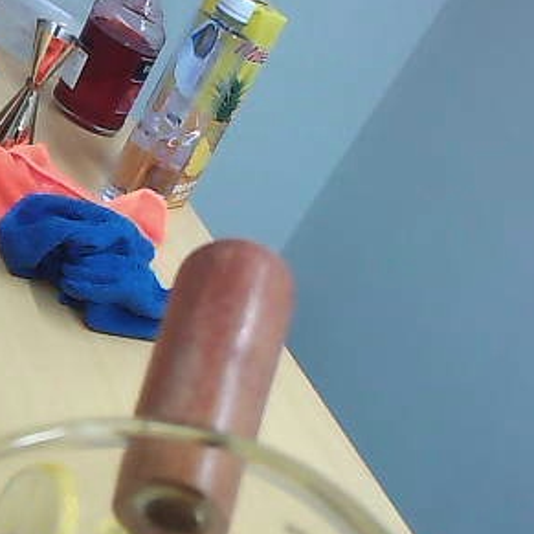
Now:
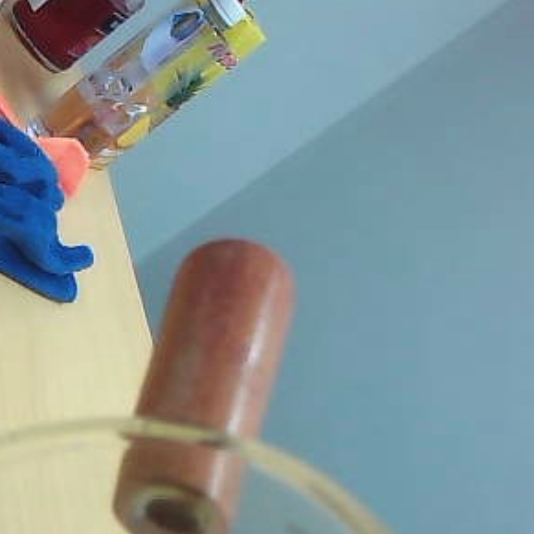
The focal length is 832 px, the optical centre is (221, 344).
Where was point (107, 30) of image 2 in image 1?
[142, 76]
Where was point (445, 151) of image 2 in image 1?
[524, 45]
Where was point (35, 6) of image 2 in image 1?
[72, 84]
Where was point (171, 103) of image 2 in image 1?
[221, 118]
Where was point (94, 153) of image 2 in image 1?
[168, 193]
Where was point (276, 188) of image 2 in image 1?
[367, 152]
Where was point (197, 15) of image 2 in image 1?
[212, 26]
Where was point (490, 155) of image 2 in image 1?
out of view
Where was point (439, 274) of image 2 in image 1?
out of view
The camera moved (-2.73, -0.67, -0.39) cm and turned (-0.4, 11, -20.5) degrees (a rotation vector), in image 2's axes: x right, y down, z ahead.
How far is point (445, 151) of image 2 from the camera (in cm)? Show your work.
Match in image 1: (524, 45)
Lens distortion: small
Without the rotation = (524, 45) rotated by (0.4, -11, 20.5) degrees = (436, 147)
Parallax in x = 436 - 445 = -9 px, too small to triangulate
Estimated depth ≈ 213.7 cm
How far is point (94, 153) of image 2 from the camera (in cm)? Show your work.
Match in image 1: (168, 193)
Lens distortion: small
Without the rotation = (168, 193) rotated by (0.4, -11, 20.5) degrees = (67, 145)
Parallax in x = 67 - 94 = -27 px
Pixels from centre = 67 - 221 = -154 px
Depth = (focal length * move right - pixels from centre * move ahead) / parallax = (832 * (-2.73) - (-154) * (-0.39)) / (-27) = (-2271.36 - 60.06) / (-27) = -2331.42 / (-27) = 86.3 cm
